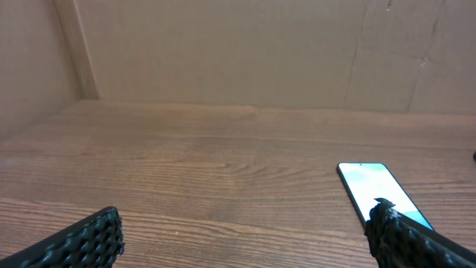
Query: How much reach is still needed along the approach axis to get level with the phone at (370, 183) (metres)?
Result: approx. 0.212 m
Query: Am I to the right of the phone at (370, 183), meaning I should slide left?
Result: no
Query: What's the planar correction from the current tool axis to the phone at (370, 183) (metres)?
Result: 0.192 m to the right, 0.145 m down
